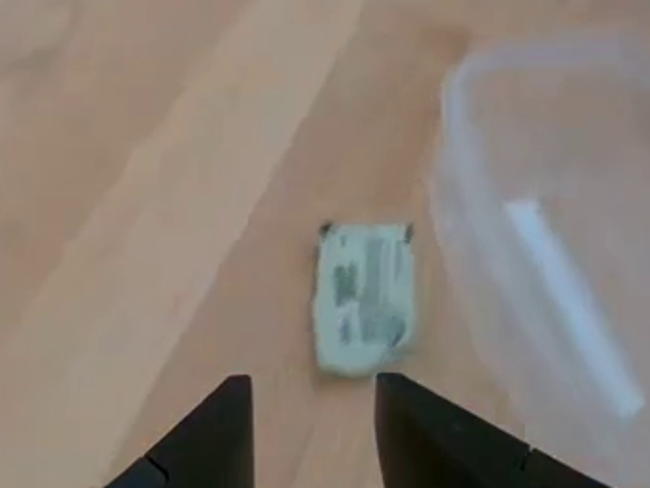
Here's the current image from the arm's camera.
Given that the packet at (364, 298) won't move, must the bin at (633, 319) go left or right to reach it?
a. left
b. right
a. left
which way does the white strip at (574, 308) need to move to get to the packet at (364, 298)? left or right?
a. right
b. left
b. left
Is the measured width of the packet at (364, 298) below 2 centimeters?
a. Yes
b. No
b. No
